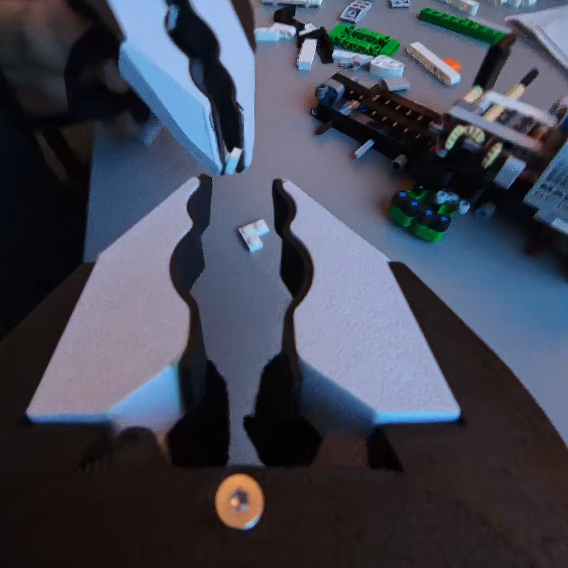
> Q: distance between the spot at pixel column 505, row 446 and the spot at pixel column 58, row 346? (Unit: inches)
roughly 2.9 inches
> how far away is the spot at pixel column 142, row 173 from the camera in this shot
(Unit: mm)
Approximately 257 millimetres.
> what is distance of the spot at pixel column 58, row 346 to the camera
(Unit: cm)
7.3 centimetres from the camera.
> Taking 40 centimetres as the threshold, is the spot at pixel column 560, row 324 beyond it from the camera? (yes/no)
No
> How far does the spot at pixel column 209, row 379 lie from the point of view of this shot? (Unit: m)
0.198 metres.
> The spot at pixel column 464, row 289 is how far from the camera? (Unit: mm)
I'd estimate 220 millimetres.
